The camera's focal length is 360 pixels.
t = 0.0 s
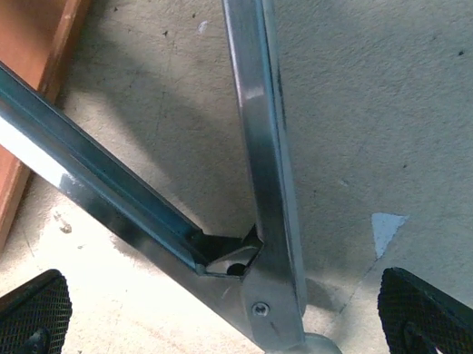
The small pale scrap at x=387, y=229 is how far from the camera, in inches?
4.0
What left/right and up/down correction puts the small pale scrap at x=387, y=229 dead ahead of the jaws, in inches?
right 1.8; up 0.4
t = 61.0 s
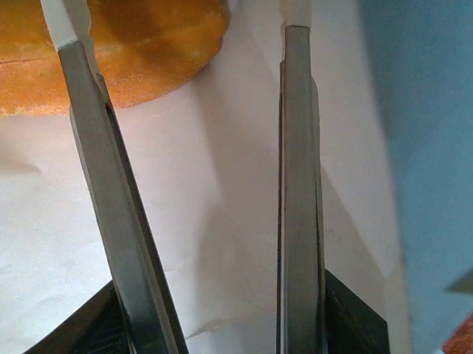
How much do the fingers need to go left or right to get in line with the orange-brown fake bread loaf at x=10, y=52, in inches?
left 3.2
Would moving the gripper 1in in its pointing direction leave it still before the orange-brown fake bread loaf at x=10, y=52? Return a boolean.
True
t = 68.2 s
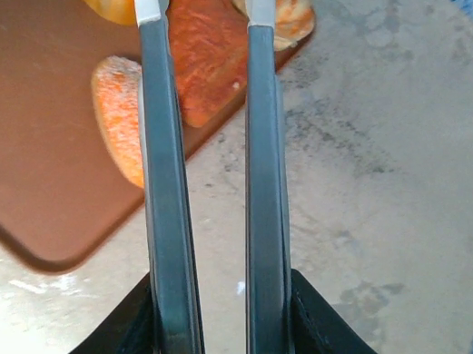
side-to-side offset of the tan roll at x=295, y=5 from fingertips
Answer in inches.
right 2.7
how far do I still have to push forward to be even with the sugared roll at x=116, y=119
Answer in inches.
7.4
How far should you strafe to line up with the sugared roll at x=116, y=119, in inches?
left 3.2
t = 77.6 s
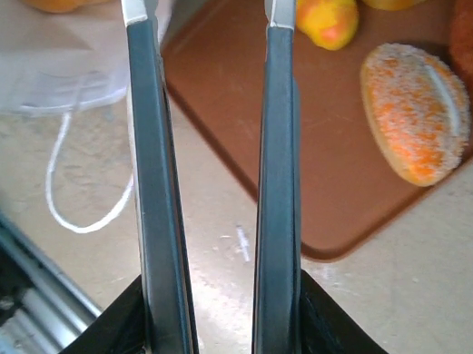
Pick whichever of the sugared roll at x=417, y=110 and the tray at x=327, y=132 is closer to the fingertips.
sugared roll
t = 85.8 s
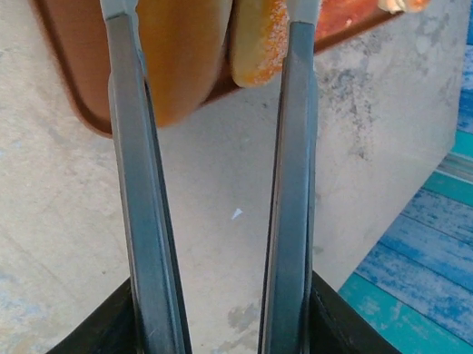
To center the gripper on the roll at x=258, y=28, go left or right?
right
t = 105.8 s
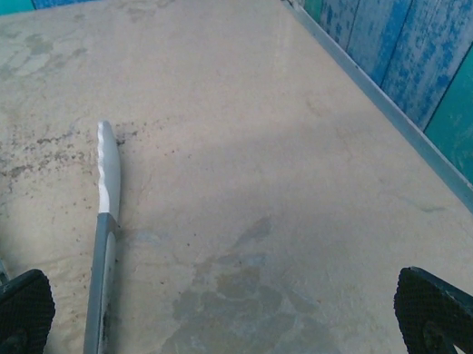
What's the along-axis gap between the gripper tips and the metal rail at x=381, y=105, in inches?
10.4
